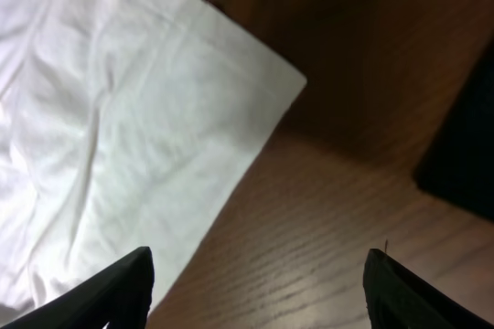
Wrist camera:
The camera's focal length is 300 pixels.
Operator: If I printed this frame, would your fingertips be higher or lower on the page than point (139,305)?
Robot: Higher
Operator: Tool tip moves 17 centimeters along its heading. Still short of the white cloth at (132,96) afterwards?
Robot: No
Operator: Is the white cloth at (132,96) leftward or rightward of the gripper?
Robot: Left
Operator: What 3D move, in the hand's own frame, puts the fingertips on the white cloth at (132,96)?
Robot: 8.1 centimeters left / 3.2 centimeters up / 11.6 centimeters forward
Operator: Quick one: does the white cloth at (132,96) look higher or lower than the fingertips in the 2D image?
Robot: Higher
